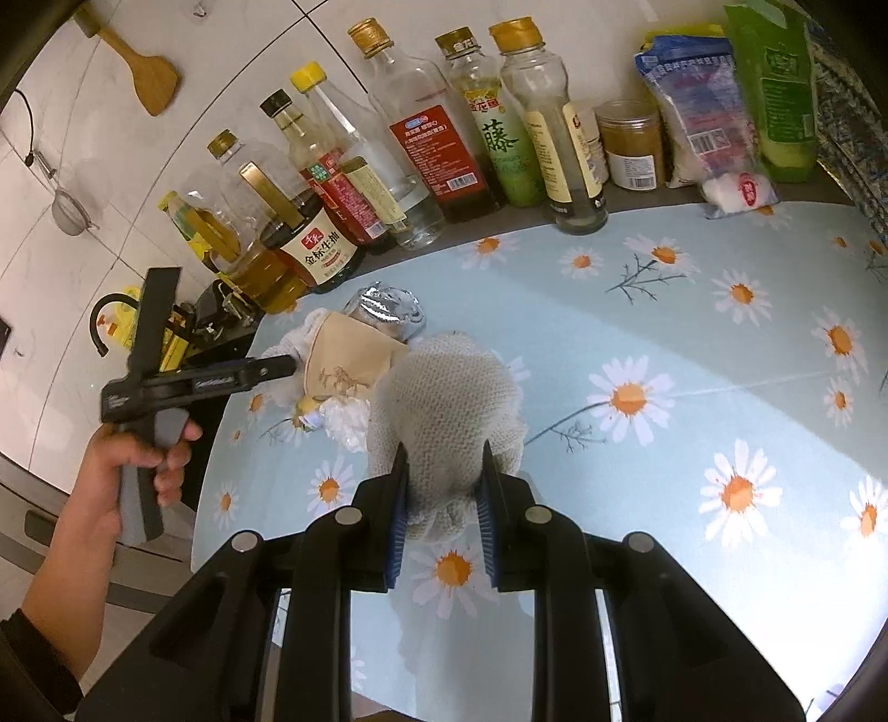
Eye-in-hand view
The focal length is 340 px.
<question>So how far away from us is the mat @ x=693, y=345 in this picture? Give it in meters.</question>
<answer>0.188</answer>
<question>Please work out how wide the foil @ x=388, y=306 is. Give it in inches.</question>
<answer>2.6</answer>
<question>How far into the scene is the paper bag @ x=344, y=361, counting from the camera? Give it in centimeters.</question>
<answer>24.4</answer>
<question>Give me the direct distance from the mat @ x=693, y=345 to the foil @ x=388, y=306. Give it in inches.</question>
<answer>9.4</answer>
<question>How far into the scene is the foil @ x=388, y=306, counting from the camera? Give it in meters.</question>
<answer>0.279</answer>
